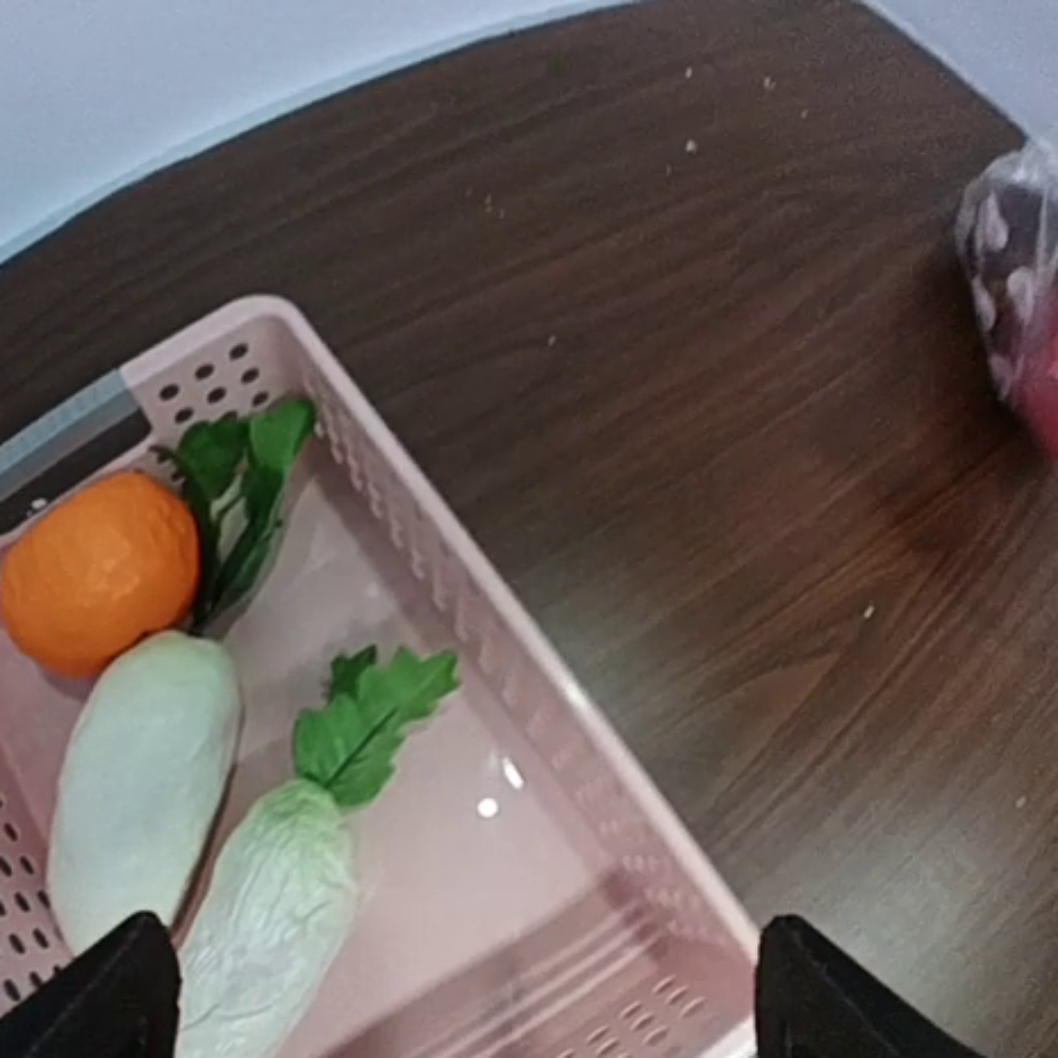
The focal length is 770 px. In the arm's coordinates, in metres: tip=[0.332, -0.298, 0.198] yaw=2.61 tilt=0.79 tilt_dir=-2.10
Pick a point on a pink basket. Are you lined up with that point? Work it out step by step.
Pink basket: pixel (547, 938)
Spot straight below the gripper: (470, 891)
Gap right in the picture ≈ 0.029 m
Gap up in the picture ≈ -0.019 m
Picture right, in the arm's axes = (cos(yaw), sin(yaw)) = (cos(2.61), sin(2.61)) = (-0.862, 0.507)
Picture up, in the arm's axes = (-sin(yaw), cos(yaw)) = (-0.507, -0.862)
Move = gap right · picture right + gap up · picture up = 0.029 · (-0.862, 0.507) + (-0.019) · (-0.507, -0.862) = (-0.015, 0.031) m
Target = tip + move = (0.332, -0.298) + (-0.015, 0.031) = (0.317, -0.267) m
Length of the move = √((-0.015)² + 0.031²) = 0.034 m
Lined up (within 0.02 m)? 0.034 ≥ 0.02, so no
